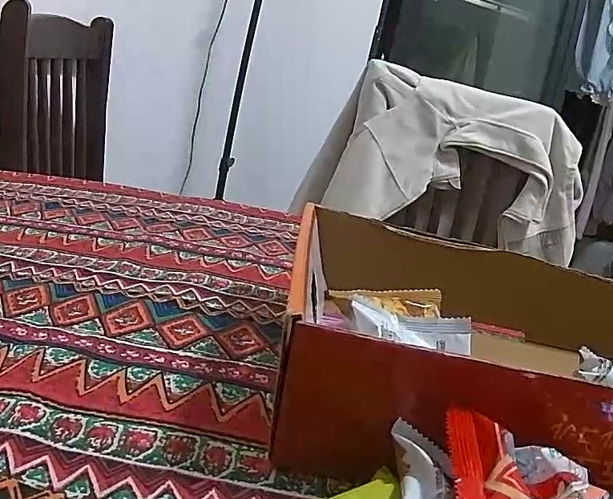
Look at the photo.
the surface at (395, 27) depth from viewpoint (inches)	75
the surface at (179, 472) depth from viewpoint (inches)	9
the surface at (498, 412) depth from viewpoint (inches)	9
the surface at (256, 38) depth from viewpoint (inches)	69
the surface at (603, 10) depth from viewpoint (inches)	89
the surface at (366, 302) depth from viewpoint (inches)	12
